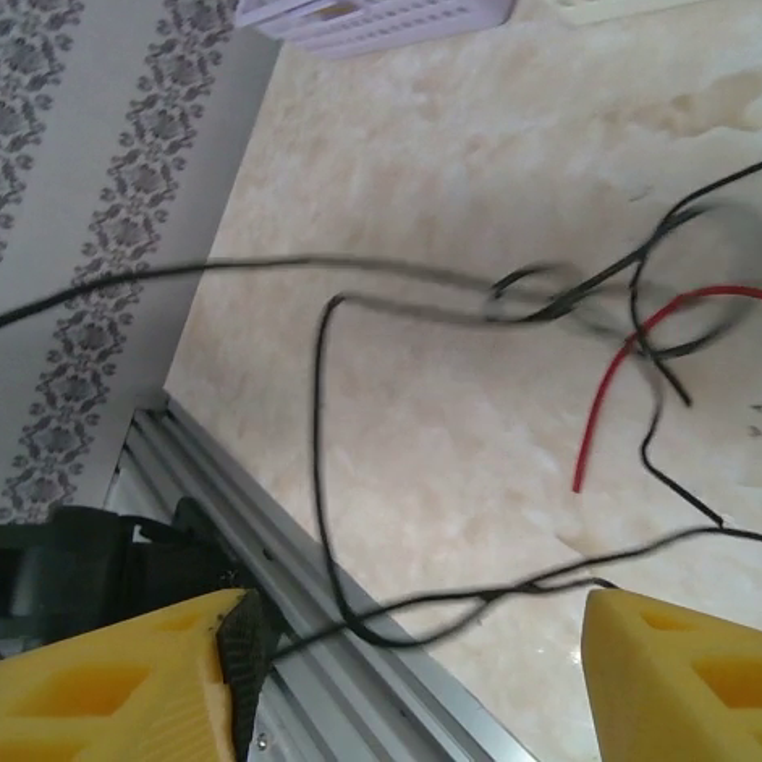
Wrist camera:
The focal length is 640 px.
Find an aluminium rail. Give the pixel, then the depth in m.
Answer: (371, 688), 0.34 m
